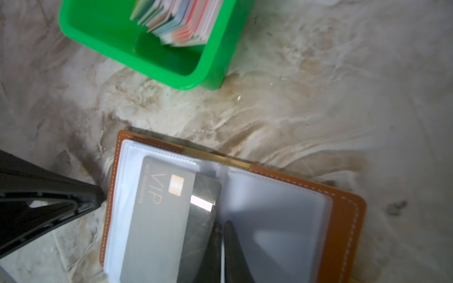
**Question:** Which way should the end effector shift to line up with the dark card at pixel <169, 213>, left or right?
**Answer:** Left.

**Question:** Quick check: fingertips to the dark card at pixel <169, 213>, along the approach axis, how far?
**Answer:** 0.6 cm.

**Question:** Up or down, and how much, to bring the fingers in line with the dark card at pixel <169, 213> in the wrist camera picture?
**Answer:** 0.7 cm up.

